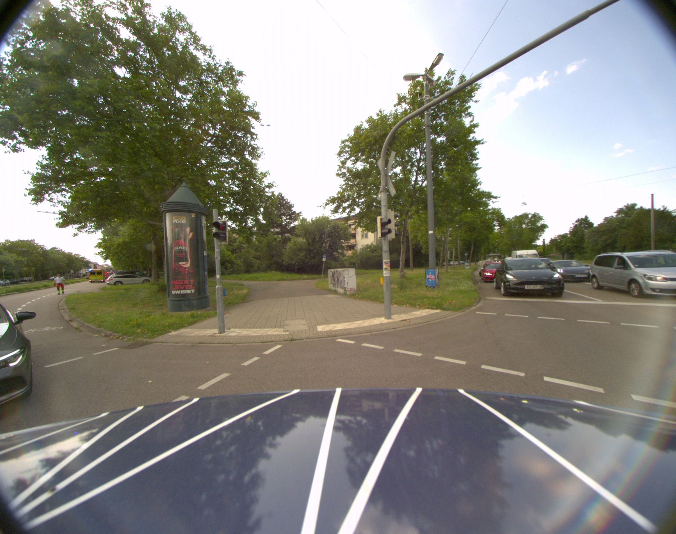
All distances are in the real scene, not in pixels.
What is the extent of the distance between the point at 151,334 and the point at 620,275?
16004 millimetres

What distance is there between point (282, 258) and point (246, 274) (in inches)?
248

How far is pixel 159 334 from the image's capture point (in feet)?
21.6

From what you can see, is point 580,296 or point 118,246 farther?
point 118,246

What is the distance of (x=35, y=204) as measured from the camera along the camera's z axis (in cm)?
1335

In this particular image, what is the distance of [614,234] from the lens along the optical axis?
1892 inches

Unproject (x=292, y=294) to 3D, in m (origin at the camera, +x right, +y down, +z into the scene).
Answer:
(-2.99, 1.61, 15.14)

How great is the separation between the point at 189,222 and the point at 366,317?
7.90 meters

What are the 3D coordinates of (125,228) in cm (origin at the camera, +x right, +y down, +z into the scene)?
(-2632, -509, 2923)

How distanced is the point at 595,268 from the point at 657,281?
11.5 feet

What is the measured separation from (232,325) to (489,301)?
9893 mm

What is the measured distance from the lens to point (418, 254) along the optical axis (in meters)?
54.4

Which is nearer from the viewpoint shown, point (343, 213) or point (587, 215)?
point (343, 213)

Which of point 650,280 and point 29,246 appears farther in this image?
point 29,246

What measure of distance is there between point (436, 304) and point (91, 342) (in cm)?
1041

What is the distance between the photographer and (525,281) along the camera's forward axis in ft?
30.3

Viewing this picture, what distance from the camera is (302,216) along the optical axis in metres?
31.7

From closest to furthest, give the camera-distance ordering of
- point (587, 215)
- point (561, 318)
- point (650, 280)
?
1. point (561, 318)
2. point (650, 280)
3. point (587, 215)

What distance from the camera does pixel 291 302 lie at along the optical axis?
1210cm

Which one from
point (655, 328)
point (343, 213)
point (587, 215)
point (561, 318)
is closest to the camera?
point (655, 328)

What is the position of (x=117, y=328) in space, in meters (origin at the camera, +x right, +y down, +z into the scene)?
(-6.65, 1.76, 7.12)

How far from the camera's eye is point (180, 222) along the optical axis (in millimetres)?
9382

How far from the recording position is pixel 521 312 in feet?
24.8
